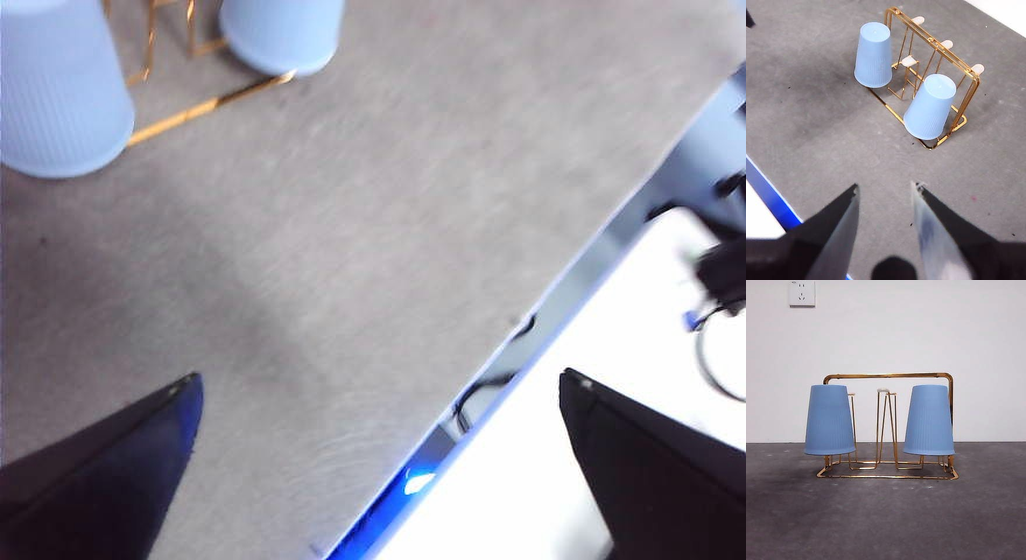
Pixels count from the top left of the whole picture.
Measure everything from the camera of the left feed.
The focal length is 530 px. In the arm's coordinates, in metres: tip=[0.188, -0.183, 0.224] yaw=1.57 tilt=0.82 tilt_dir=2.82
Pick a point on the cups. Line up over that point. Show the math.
Cups: at (58, 94)
Where the gripper would land: (270, 460)
Offset right in the image ≈ -0.123 m
Offset up in the image ≈ 0.152 m
Image right, in the arm's axes = (cos(yaw), sin(yaw)) = (cos(1.57), sin(1.57)) = (0.001, 1.000)
Image up, in the arm's axes = (-sin(yaw), cos(yaw)) = (-1.000, 0.001)
Move = offset right × image right + offset up × image up = -0.123 × (0.001, 1.000) + 0.152 × (-1.000, 0.001) = (-0.152, -0.123) m
New position = tip + move = (0.188, -0.183) + (-0.152, -0.123) = (0.036, -0.306) m
Distance to move = √((-0.152)² + (-0.123)²) = 0.196 m
Lined up already (within 0.02 m)? 0.196 ≥ 0.02, so no
